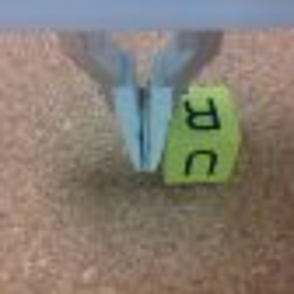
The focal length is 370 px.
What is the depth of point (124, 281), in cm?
17.6
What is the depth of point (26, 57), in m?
0.28
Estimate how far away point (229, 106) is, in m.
0.17
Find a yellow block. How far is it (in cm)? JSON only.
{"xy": [194, 141], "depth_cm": 16.3}
